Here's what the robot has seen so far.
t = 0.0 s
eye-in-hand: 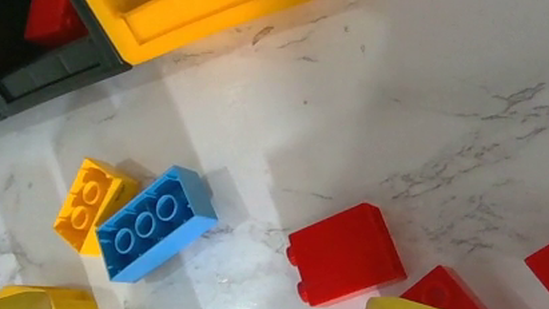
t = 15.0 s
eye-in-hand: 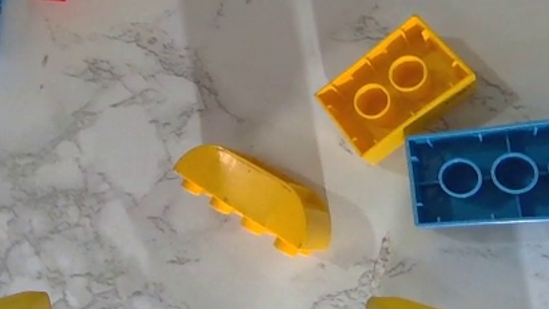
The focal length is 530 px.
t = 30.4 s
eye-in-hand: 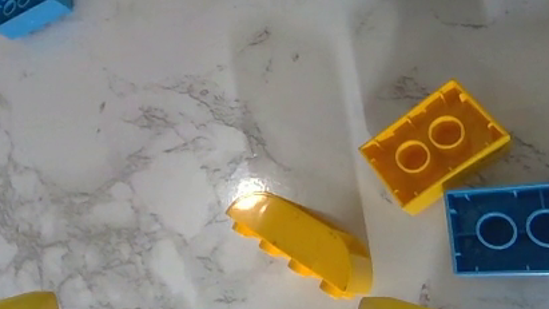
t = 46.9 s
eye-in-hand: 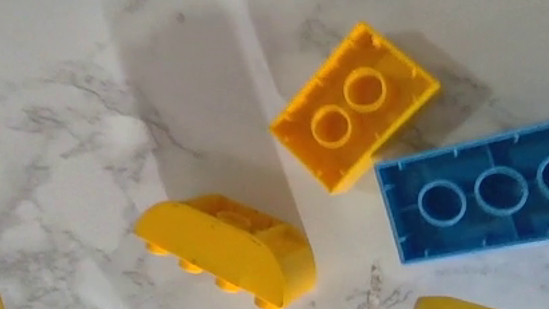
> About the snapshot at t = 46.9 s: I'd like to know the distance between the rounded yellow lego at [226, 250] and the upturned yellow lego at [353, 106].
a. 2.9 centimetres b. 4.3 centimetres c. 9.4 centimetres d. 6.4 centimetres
d.
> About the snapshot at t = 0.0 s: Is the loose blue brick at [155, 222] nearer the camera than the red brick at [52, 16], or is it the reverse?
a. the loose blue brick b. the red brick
a.
